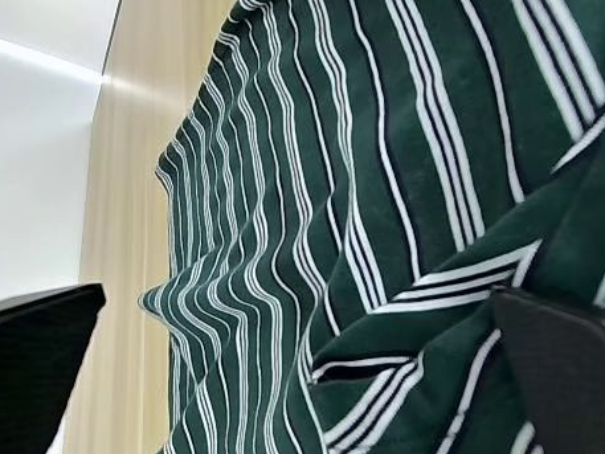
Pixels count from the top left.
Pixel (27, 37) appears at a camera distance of 75.5cm.
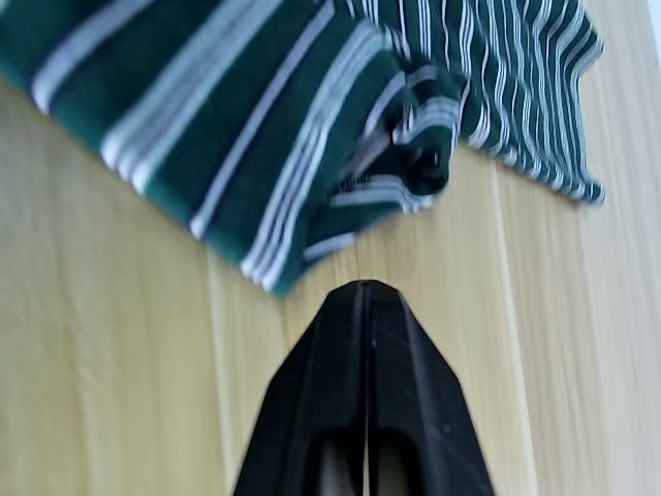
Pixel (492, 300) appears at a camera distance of 21.1cm.
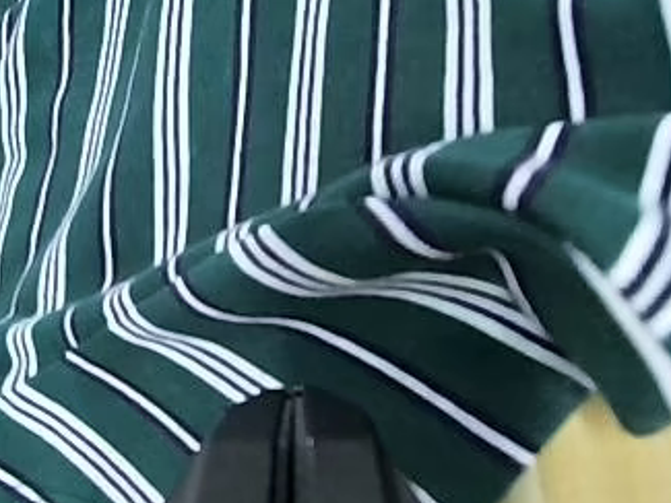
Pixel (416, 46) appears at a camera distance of 13.1cm.
